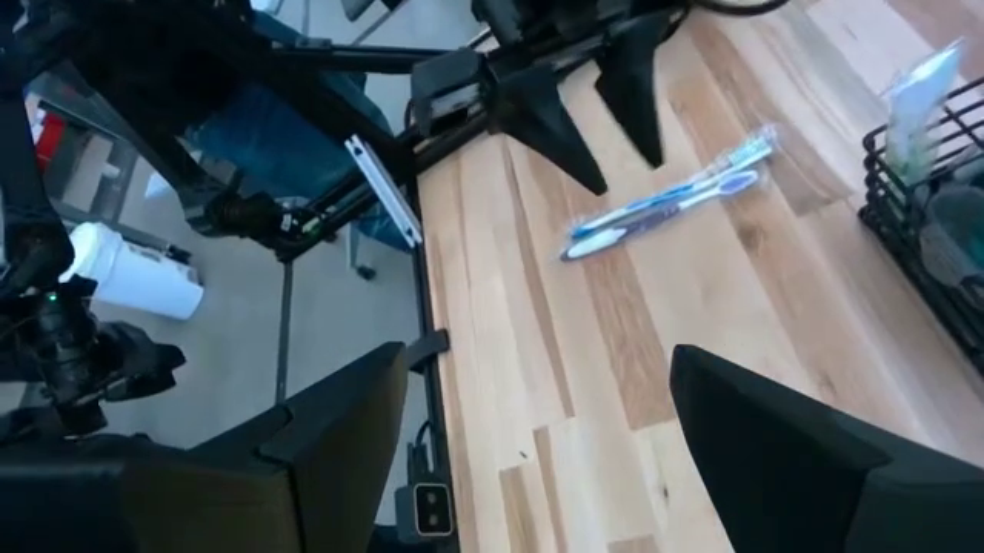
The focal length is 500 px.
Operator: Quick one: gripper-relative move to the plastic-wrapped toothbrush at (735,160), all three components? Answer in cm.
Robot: 19.4 right / 0.2 up / 33.1 forward
